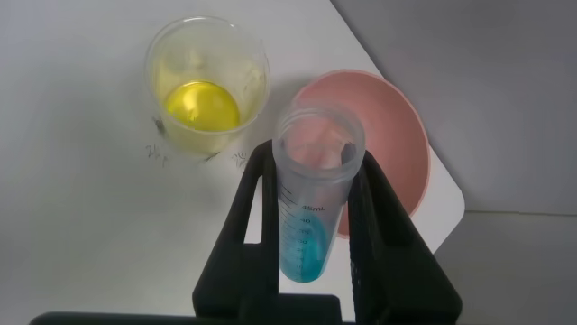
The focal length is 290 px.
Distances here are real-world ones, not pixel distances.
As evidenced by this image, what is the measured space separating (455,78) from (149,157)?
31.0cm

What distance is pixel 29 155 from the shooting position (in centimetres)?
23.9

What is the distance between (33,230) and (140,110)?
12.9cm

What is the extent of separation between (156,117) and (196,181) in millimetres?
71

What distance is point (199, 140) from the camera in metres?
0.224

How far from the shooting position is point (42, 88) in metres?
0.247

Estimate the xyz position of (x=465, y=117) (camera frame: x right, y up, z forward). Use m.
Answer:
(0.194, 0.052, 0.315)

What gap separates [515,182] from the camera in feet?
1.047

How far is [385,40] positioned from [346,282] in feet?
0.892

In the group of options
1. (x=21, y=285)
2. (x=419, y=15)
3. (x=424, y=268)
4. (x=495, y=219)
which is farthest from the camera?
(x=495, y=219)

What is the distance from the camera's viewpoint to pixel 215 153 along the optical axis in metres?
0.285

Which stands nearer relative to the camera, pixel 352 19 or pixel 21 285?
pixel 21 285

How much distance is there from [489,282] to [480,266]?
32mm

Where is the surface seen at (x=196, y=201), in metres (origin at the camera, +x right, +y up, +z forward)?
(-0.085, -0.034, 0.277)

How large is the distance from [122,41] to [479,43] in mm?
326

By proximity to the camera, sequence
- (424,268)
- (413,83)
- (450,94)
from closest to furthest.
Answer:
(424,268) → (450,94) → (413,83)

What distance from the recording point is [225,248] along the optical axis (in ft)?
0.260

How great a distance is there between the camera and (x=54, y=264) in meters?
0.236

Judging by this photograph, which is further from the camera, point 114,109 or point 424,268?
point 114,109

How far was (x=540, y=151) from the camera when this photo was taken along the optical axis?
0.277 metres

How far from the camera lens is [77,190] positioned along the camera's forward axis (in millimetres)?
247

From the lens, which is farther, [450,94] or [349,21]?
[349,21]

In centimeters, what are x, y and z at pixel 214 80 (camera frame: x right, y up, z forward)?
(-7.1, 8.3, 28.7)
